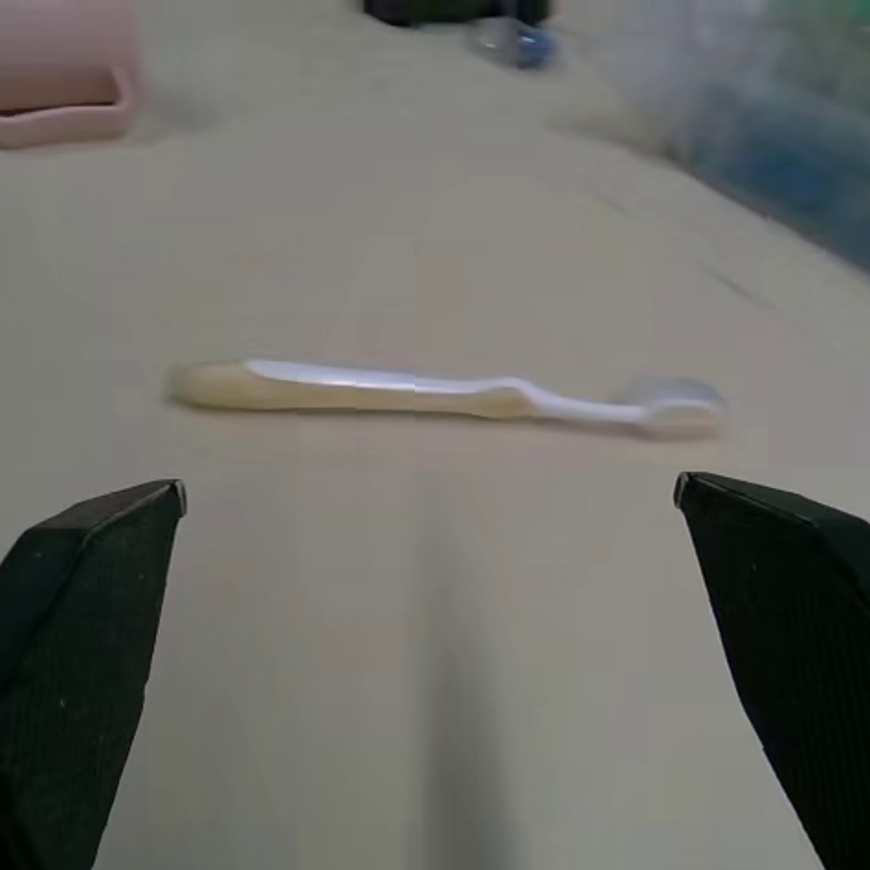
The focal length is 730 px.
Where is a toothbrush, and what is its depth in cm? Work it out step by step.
Position in the image: (434, 391)
Opposite edges: (170, 381), (725, 411)
Apparent span = √((725 − 170)² + (411 − 381)²) = 556 px
Real span ≈ 18.7 cm
Depth = focal length × real span / apparent span = 730 × 18.7 / 556 = 24.6 cm
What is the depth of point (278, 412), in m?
0.227
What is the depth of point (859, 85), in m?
0.406
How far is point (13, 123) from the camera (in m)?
0.342
